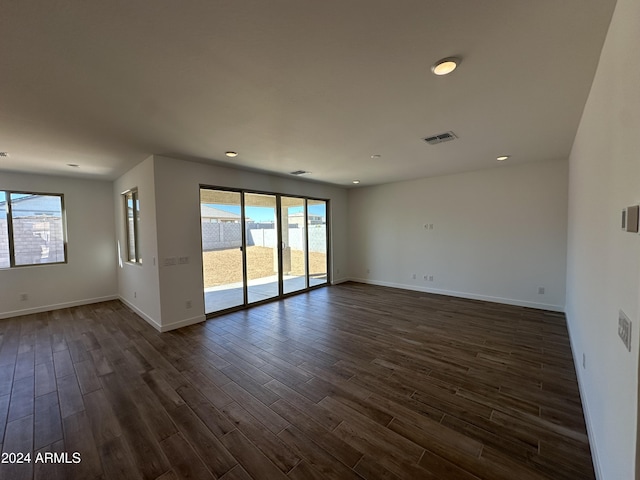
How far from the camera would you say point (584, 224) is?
2.37 m

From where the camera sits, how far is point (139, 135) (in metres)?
2.95

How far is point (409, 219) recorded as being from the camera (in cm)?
605

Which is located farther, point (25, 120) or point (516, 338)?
point (516, 338)

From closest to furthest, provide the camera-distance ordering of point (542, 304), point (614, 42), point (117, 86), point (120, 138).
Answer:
point (614, 42), point (117, 86), point (120, 138), point (542, 304)

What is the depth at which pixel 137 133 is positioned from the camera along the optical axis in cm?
289

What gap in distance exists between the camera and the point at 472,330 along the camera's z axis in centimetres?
363

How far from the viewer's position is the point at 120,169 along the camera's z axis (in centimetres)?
454

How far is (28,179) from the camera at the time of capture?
473 centimetres

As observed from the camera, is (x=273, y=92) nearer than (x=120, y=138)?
Yes

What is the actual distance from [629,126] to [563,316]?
429 centimetres

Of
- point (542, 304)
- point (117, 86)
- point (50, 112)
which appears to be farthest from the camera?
point (542, 304)

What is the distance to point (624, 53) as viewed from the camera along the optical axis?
3.93 ft

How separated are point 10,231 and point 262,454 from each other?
20.2ft

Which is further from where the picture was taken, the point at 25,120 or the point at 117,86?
the point at 25,120

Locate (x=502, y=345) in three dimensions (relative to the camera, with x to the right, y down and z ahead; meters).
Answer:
(2.25, 1.30, 3.15)

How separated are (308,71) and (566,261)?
5011 millimetres

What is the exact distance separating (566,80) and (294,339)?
3.73 meters

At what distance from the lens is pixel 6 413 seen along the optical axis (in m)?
2.12

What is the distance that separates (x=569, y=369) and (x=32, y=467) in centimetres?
449

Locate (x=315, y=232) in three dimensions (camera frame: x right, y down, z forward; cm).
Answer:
(-12, -19, 655)

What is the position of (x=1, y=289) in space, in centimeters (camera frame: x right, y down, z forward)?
(-563, 87, 451)

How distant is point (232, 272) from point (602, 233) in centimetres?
476
